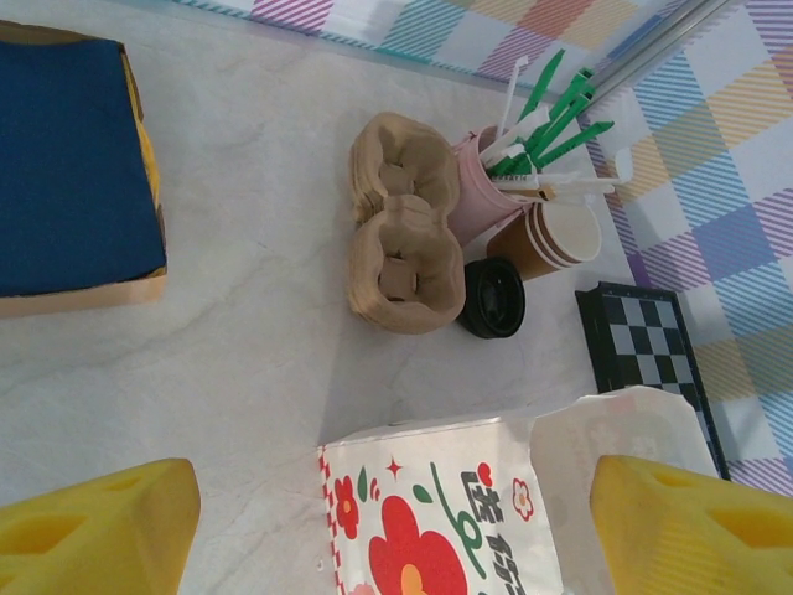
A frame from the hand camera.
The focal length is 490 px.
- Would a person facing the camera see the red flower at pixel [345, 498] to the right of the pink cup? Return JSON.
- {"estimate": "yes"}
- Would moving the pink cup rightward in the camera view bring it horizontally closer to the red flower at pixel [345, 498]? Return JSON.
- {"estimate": "no"}
